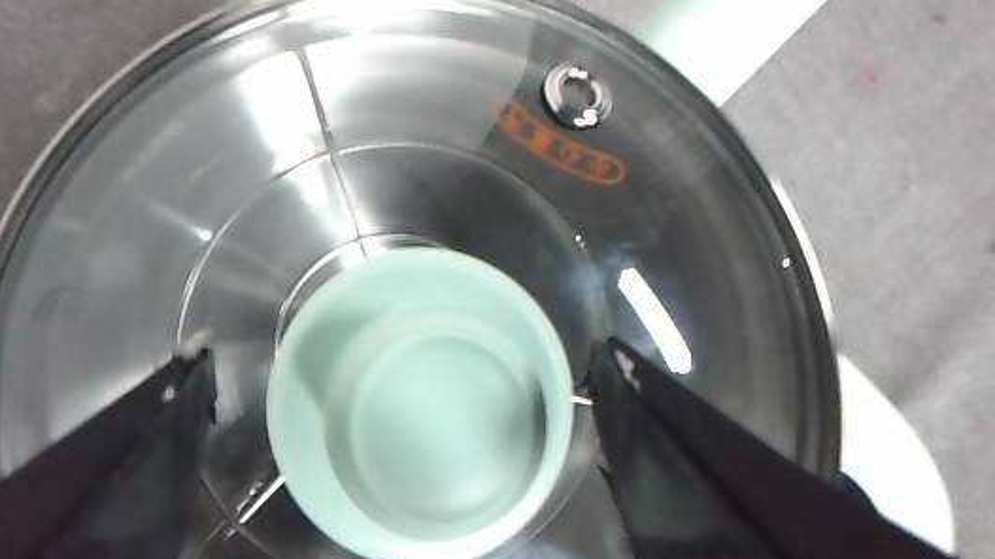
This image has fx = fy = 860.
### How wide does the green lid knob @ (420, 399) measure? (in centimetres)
4.8 centimetres or so.

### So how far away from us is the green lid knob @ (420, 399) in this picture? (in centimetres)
That's 11.3 centimetres.

